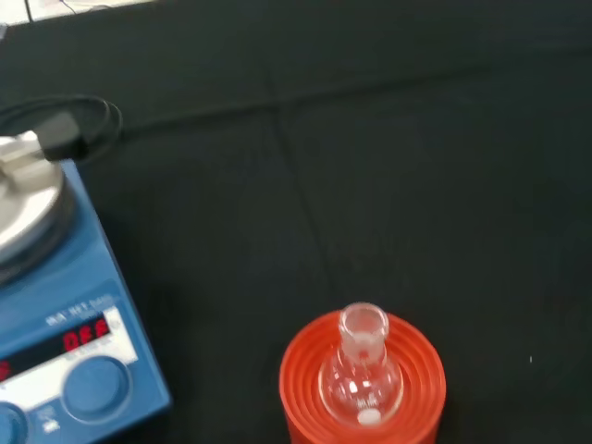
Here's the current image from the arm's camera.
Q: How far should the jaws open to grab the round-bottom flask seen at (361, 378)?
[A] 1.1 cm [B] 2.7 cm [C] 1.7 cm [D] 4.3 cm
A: D
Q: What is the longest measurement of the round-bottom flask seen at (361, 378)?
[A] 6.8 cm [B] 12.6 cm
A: A
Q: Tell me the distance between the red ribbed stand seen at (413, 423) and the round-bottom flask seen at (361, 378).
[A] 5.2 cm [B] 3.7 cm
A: B
